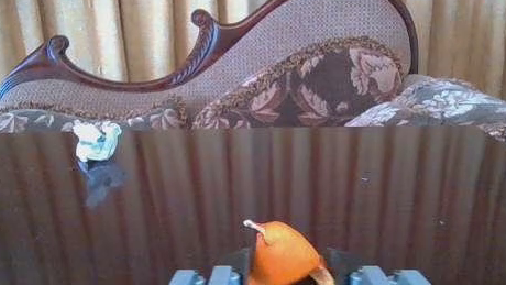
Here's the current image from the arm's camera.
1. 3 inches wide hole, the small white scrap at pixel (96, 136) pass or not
yes
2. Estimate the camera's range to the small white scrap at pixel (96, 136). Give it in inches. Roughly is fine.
16 inches
